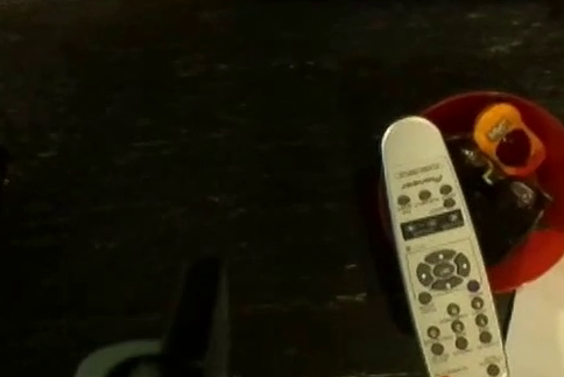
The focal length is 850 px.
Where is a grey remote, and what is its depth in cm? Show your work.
Pixel: (450, 300)
Endpoints: (401, 267), (478, 246)
Size in pixels = √((478 - 401)² + (267 - 246)²) = 80 px
Actual size ≈ 4.4 cm
Depth = focal length · actual size / size in pixels = 850 · 4.4 / 80 = 46.8 cm
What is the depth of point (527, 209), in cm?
49.1
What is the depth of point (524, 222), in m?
0.492
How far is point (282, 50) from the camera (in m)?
0.539
